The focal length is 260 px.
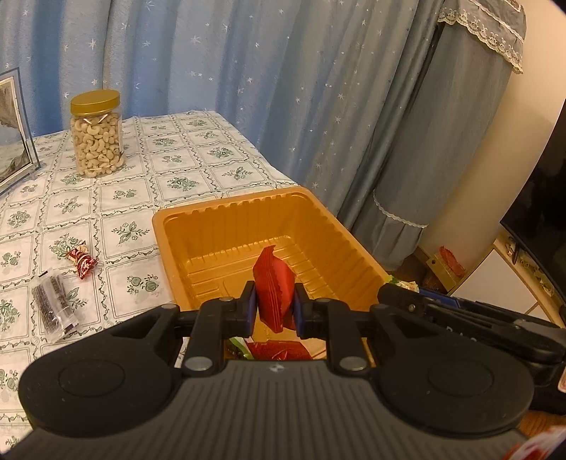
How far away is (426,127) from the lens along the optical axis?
94.5 cm

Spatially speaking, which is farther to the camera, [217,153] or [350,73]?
[350,73]

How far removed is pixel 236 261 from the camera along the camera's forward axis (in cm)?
32.9

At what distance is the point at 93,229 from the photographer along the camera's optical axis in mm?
303

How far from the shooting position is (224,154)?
1.694 ft

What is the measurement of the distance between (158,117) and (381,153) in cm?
101.6

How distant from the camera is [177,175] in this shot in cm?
43.6

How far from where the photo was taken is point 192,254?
0.312 metres

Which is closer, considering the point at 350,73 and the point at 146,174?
the point at 146,174

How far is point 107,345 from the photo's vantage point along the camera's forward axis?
0.059m

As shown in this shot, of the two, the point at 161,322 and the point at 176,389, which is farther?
the point at 161,322

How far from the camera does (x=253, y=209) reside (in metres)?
0.333

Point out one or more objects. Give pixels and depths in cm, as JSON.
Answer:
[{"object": "table", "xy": [184, 149], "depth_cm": 50.7}]

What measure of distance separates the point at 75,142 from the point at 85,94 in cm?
9.2

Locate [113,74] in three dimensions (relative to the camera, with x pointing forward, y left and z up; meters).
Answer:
(0.507, 0.420, 0.387)

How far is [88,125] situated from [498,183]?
1581 mm

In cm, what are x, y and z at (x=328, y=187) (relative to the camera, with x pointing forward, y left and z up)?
(136.2, -27.3, 19.3)

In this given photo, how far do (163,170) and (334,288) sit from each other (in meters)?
0.346
